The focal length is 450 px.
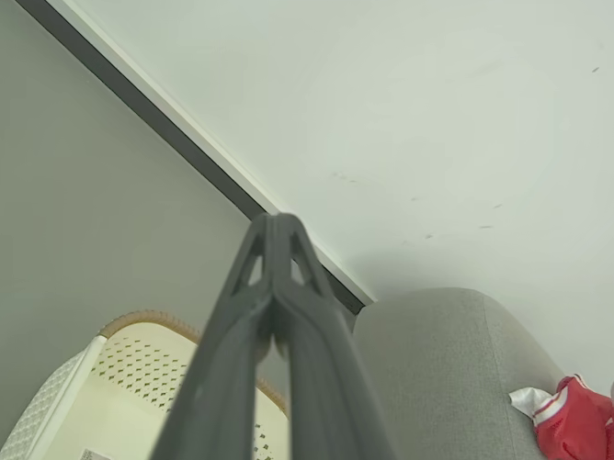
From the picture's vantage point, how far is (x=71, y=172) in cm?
58.3

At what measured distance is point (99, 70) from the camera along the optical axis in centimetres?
66.2

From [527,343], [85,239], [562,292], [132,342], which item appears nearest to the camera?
[132,342]

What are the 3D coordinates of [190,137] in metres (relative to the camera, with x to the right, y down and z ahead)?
(-0.191, -0.156, 0.722)

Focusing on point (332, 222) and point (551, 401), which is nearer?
point (551, 401)

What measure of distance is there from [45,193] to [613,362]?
3.747 feet

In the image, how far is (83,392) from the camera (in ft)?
1.605

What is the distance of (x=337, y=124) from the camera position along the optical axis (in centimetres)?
69.4

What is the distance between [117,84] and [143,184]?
166 mm

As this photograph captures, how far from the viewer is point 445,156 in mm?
714

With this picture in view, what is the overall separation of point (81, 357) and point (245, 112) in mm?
457

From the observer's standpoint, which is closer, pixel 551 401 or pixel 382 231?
pixel 551 401

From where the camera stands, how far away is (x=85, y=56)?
25.58 inches

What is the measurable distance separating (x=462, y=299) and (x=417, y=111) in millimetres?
301

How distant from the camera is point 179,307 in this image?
0.647 m

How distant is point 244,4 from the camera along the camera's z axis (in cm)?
58.7

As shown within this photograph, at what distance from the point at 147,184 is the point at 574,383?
66.7cm

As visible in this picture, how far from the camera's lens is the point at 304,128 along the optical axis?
2.307 ft

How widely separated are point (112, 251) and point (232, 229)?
24.9cm

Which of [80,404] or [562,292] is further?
[562,292]

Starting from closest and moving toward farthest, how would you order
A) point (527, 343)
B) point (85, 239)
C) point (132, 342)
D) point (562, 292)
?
point (132, 342) < point (85, 239) < point (527, 343) < point (562, 292)

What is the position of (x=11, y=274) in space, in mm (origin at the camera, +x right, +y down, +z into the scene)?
(-332, 50, 474)

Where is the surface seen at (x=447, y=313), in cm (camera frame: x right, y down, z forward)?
(21.6, 12.8, 70.7)
